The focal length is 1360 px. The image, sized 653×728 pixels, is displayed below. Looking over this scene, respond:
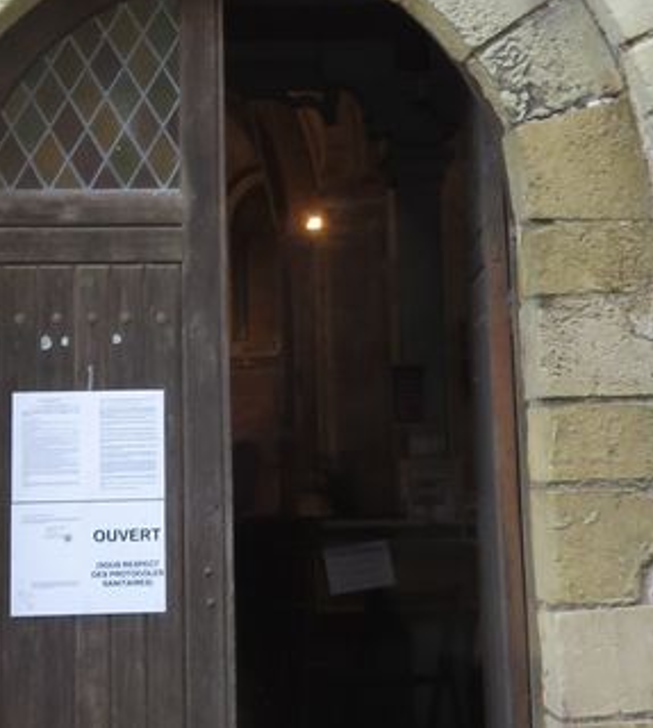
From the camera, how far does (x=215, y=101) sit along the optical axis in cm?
386

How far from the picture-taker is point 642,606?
3.58 m

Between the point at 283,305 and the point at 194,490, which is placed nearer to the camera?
the point at 194,490

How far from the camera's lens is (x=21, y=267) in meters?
3.73

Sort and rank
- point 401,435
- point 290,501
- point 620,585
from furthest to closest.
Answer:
point 290,501, point 401,435, point 620,585

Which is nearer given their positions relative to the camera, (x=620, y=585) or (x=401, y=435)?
(x=620, y=585)

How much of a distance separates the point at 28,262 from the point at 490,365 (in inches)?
53.6

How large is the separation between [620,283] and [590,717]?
1.12 meters

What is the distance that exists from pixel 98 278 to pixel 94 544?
737 mm

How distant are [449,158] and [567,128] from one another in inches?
221

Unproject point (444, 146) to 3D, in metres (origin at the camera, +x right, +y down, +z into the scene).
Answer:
(0.77, -1.43, 9.04)

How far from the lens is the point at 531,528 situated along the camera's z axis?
12.3 feet

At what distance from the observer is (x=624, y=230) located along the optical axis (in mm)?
3676

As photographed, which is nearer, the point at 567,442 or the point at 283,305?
the point at 567,442

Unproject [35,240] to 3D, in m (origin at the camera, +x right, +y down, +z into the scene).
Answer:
(-0.81, -0.35, 3.74)

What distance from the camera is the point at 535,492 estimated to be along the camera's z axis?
365 centimetres

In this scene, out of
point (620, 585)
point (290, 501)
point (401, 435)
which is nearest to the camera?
point (620, 585)

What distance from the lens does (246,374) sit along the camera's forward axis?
14205mm

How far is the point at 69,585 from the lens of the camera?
3657mm

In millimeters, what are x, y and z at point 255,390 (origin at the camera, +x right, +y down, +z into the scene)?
(-737, 270, 14084)

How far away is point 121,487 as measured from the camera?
370cm

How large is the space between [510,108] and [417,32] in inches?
116

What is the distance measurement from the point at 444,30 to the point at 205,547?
155cm
